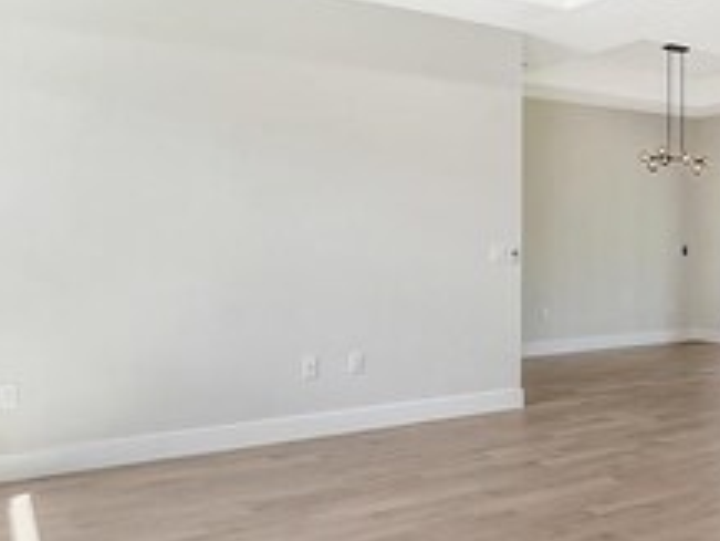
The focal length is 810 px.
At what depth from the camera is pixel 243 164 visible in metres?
5.18

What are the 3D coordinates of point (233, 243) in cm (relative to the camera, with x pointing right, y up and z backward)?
(-69, 17, -518)

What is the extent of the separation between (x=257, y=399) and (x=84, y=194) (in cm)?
156

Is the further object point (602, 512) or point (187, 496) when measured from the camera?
point (187, 496)

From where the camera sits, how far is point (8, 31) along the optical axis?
183 inches

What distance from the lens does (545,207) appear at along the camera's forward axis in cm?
851

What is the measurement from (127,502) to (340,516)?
107 centimetres

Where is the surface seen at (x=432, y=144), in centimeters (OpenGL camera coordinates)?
(57, 90, -570)

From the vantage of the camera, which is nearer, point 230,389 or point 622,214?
point 230,389

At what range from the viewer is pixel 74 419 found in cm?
484

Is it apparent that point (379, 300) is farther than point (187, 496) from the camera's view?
Yes

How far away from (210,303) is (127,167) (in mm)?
905

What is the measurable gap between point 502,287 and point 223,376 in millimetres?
2086

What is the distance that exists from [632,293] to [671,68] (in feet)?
8.67

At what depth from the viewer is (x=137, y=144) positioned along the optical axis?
16.1 feet

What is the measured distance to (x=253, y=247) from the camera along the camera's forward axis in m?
5.23

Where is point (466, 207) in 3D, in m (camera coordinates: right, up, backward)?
(0.83, 0.46, -5.83)

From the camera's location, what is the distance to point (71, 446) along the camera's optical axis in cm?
483

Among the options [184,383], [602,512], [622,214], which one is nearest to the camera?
[602,512]

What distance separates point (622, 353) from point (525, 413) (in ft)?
10.3

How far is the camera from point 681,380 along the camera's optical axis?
685cm

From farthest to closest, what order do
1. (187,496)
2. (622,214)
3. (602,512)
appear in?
(622,214), (187,496), (602,512)

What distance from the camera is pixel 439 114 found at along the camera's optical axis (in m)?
5.71
